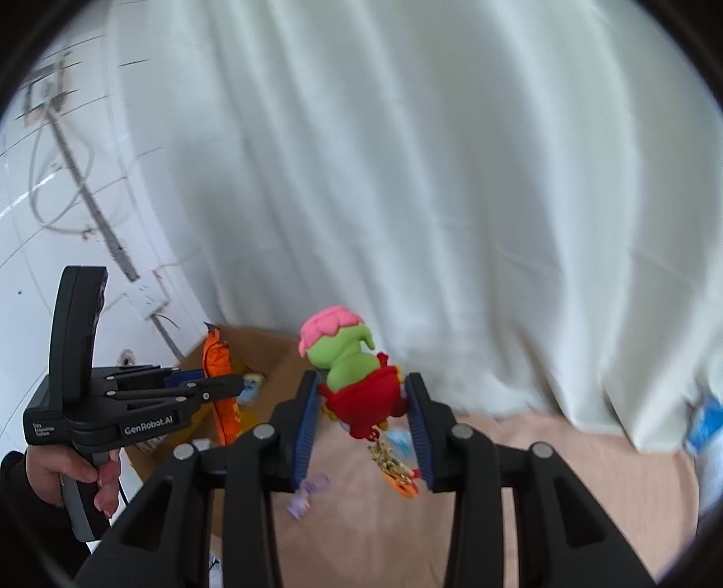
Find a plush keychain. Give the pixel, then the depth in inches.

348,362, 4.7 in

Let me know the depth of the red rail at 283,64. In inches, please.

No red rail visible.

